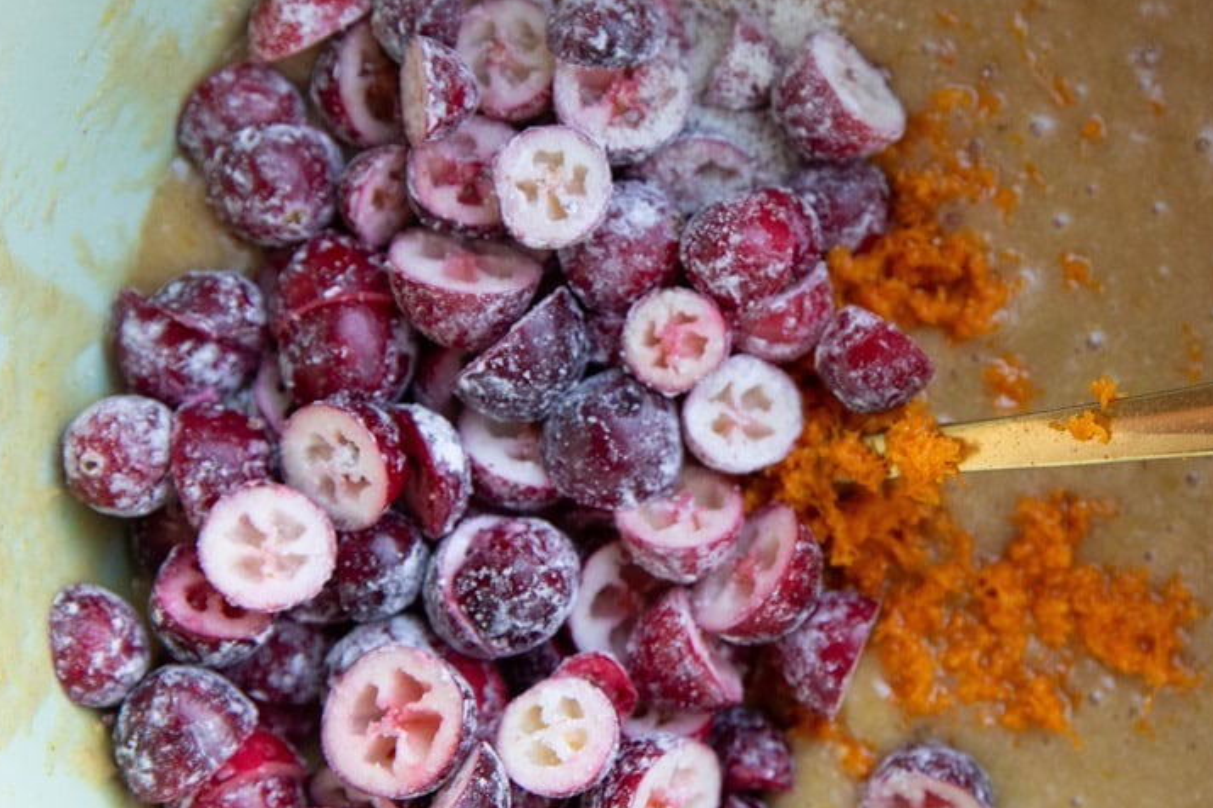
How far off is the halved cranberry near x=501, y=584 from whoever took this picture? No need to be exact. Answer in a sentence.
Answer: From the lens, the halved cranberry near x=501, y=584 is about 27 cm away.
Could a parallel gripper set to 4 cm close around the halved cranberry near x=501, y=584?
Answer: Yes.
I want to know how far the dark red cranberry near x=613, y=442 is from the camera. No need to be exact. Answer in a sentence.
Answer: Along the camera's viewing axis, the dark red cranberry near x=613, y=442 is 27 cm out.
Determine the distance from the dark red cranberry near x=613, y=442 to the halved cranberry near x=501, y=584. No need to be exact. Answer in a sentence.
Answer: The straight-line distance between the dark red cranberry near x=613, y=442 and the halved cranberry near x=501, y=584 is 2 cm.
